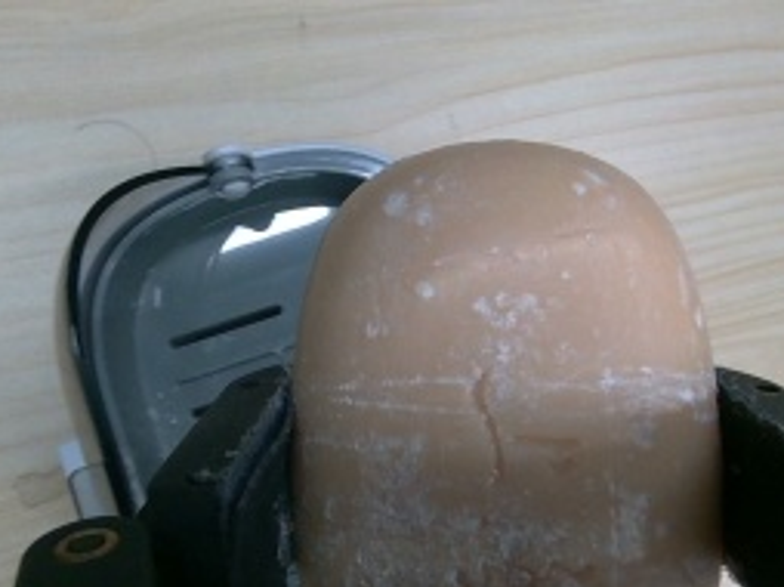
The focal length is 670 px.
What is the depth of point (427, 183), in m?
0.09
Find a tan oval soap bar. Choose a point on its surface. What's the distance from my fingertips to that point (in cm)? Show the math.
Where the fingertips would meet: at (502, 409), depth ≈ 11.2 cm
Tan oval soap bar: at (507, 415), depth ≈ 7.9 cm
Ahead = object depth − fingertip depth = 7.9 − 11.2 = -3.3 cm
Right of the fingertips ≈ -0.3 cm
Down from the fingertips ≈ -0.1 cm
Straight-line distance = √(ahead² + right² + down²) = √((-3.3)² + (-0.3)² + (-0.1)²) = 3.3 cm
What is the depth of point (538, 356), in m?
0.08
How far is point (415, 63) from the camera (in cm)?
20.7
